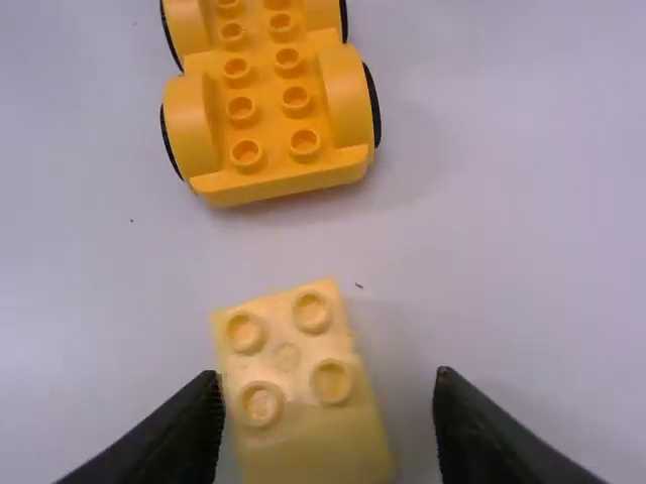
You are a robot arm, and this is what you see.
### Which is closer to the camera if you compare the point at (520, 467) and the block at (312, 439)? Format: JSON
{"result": "point at (520, 467)"}

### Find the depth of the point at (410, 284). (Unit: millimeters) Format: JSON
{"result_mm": 115}

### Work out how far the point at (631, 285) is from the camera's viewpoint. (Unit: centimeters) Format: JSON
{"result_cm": 11.0}

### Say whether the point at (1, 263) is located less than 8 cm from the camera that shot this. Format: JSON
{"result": false}

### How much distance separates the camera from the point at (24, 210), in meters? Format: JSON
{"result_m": 0.135}

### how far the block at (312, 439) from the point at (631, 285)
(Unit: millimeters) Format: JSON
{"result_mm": 97}

